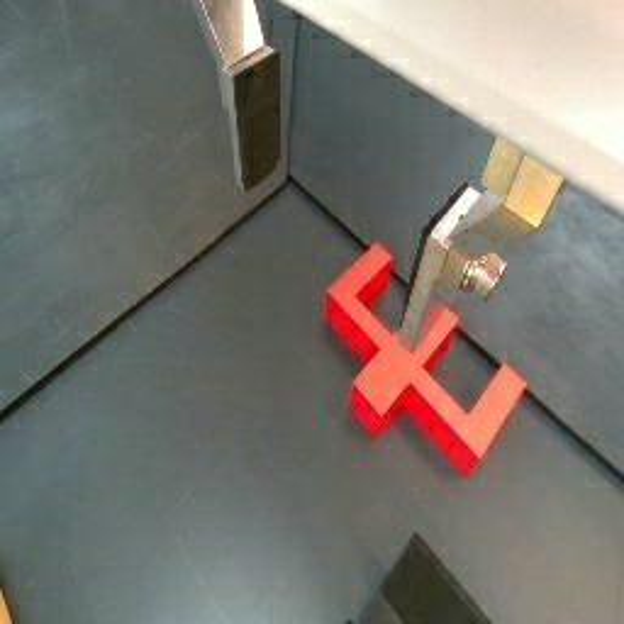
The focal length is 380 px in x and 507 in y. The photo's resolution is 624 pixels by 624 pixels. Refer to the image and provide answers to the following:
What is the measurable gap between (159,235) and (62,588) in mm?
224

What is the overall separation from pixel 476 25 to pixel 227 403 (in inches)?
11.24

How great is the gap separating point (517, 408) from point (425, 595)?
0.153 m

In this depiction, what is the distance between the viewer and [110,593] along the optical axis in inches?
9.96

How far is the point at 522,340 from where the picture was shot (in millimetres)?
320

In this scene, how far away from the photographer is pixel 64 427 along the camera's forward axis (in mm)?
307

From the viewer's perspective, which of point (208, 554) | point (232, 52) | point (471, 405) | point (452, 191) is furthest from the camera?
point (452, 191)

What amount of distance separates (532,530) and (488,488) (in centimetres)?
3.4

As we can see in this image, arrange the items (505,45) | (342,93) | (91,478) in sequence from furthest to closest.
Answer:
(342,93), (91,478), (505,45)

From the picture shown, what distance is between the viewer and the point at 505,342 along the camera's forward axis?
32.7 cm

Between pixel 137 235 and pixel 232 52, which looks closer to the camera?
pixel 232 52

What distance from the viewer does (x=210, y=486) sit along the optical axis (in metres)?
0.286

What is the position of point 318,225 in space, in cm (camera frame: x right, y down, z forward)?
(1.5, -7.3, 41.5)

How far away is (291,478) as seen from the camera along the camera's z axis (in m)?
0.289

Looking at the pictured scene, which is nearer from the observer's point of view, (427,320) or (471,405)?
(427,320)

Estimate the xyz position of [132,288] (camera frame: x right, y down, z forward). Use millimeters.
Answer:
(-159, -18, 352)

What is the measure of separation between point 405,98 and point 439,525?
0.939 feet

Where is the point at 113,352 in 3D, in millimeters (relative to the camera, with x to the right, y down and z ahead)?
(-171, 25, 340)

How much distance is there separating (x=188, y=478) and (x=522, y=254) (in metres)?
0.303

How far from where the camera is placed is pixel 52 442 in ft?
0.987

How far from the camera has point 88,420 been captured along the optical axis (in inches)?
12.20

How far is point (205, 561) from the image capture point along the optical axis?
0.862ft
